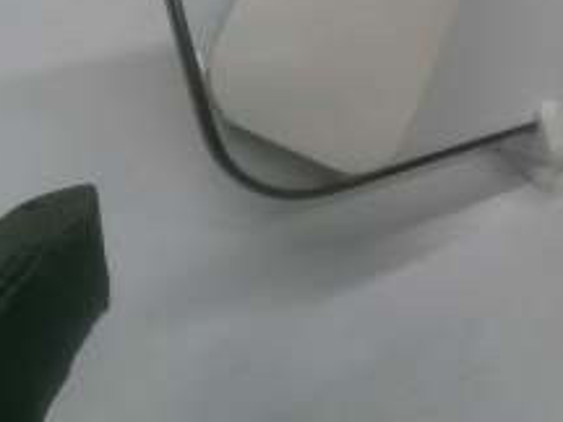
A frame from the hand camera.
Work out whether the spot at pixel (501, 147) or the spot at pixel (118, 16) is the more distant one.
the spot at pixel (118, 16)
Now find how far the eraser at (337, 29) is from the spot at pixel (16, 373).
12.4 cm
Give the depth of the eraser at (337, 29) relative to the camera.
15.8 cm
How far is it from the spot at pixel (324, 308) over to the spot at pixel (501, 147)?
11.1 cm
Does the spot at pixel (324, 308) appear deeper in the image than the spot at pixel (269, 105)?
yep
